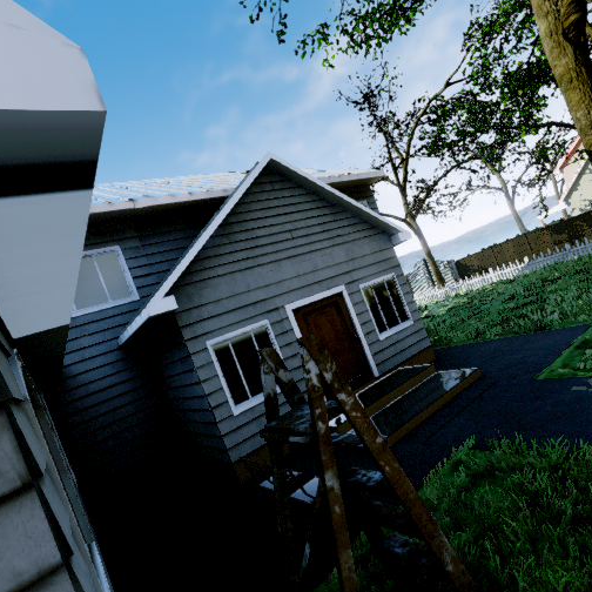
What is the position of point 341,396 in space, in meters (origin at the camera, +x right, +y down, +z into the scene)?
(0.26, 0.58, 2.11)

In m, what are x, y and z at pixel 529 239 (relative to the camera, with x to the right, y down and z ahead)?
(19.01, -4.53, 31.11)

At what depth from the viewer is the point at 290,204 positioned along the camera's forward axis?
8469 mm

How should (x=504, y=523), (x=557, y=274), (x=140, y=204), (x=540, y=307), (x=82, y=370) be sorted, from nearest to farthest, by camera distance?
(x=504, y=523) < (x=82, y=370) < (x=140, y=204) < (x=540, y=307) < (x=557, y=274)

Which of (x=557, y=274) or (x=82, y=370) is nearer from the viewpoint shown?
(x=82, y=370)

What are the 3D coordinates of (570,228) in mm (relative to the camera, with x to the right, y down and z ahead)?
(20649, -4978, 28777)

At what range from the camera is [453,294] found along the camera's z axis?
24.4 metres

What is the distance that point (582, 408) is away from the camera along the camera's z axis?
4722mm

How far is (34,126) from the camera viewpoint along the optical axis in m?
1.11

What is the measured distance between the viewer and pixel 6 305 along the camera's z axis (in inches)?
100

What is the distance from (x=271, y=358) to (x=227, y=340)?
4472 mm

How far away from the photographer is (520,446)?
4347 mm

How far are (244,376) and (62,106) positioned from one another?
20.1 feet

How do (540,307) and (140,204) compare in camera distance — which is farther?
(540,307)

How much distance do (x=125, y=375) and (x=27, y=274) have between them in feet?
23.0

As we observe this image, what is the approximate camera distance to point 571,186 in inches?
1213

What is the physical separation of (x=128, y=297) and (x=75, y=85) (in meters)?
8.56

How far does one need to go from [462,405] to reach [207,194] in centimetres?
790

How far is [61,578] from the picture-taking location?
102 cm

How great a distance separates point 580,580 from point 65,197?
147 inches

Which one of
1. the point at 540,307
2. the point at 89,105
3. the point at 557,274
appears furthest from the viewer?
the point at 557,274

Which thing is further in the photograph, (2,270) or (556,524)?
(556,524)

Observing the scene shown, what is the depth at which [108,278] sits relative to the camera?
8.89m
